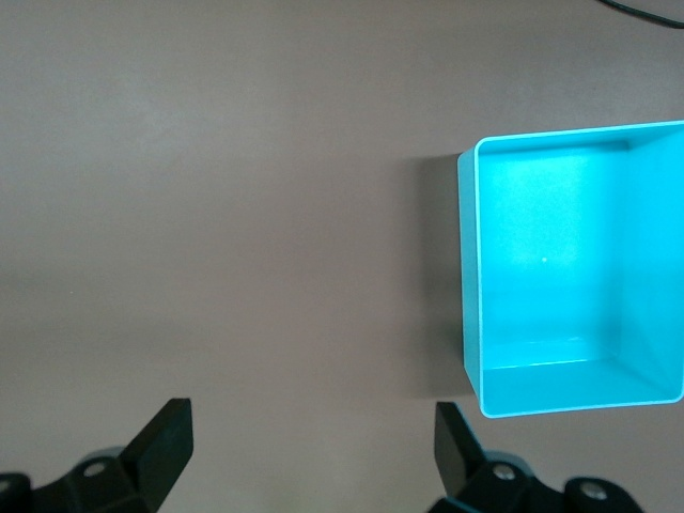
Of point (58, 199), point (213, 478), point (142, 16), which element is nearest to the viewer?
point (142, 16)

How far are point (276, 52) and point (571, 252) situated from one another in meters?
0.461

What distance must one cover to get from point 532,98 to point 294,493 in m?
0.642

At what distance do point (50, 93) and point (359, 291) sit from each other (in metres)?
0.465

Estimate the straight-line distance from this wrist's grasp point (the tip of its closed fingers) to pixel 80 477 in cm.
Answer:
8.3

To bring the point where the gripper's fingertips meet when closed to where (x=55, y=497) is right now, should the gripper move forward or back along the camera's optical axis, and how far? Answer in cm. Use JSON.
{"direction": "back", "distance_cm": 6.4}

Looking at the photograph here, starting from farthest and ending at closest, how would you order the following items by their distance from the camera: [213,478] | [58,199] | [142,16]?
[213,478], [58,199], [142,16]

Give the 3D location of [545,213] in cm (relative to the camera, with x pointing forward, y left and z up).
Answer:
(54.0, -26.4, 5.9)

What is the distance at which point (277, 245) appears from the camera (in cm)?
54.9

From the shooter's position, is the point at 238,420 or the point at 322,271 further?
the point at 238,420

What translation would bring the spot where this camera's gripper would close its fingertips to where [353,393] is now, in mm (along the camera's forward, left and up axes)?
(423, -23, -133)

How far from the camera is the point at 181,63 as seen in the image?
508mm

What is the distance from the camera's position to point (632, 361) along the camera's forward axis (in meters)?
0.535

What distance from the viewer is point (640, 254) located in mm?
520

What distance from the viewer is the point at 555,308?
56.3 cm

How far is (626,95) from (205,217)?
561mm

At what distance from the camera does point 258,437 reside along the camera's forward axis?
59.8 cm

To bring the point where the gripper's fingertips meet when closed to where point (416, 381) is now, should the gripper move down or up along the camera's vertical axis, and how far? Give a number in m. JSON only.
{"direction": "down", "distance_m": 0.114}

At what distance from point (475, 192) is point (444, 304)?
0.183 metres

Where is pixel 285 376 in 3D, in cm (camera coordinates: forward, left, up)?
(58.1, 8.2, -16.7)

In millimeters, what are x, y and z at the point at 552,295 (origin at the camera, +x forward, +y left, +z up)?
(560, -282, -51)

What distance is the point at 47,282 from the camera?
21.85 inches

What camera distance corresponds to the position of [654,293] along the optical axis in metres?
0.498

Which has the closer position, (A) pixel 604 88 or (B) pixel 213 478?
(A) pixel 604 88

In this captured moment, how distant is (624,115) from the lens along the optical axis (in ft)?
1.715

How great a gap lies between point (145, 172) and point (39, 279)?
0.693 ft

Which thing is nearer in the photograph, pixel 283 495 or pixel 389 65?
pixel 389 65
